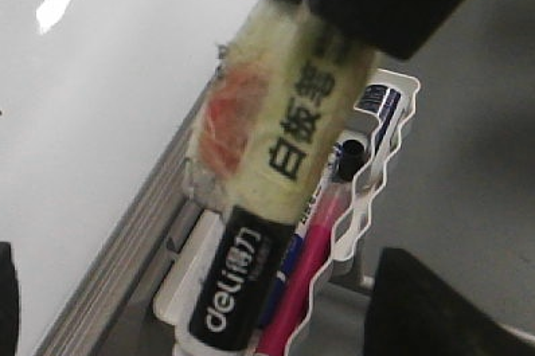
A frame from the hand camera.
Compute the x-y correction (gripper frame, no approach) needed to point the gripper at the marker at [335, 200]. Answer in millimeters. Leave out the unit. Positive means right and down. 101, 149
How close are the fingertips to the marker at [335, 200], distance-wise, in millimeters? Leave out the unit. 352
